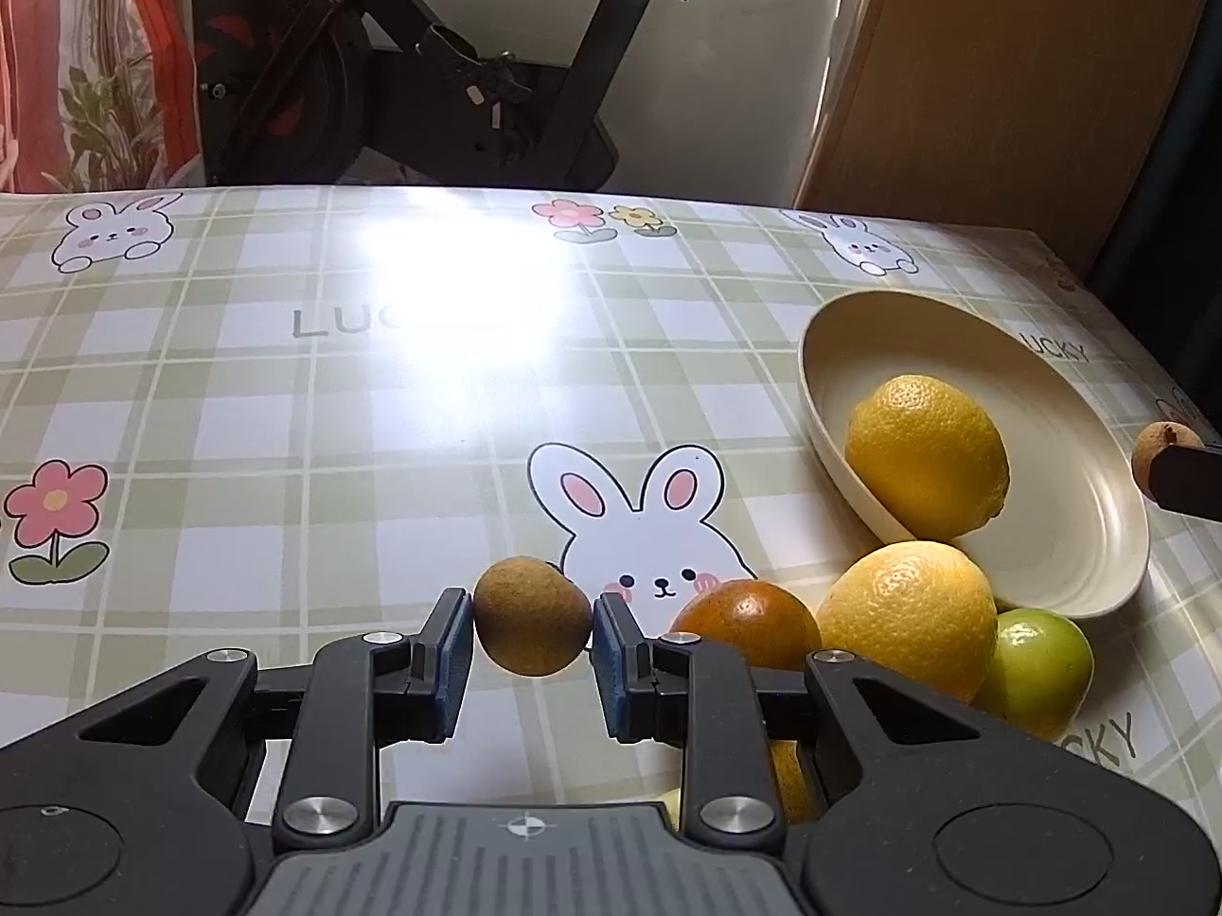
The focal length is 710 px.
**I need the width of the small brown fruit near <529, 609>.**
From the image, the width of the small brown fruit near <529, 609> is estimated at 1.0 in.

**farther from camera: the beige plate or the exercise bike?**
Of the beige plate and the exercise bike, the more remote from the camera is the exercise bike.

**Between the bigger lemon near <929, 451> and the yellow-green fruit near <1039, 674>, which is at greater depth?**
Of the bigger lemon near <929, 451> and the yellow-green fruit near <1039, 674>, the one with the larger depth is the bigger lemon.

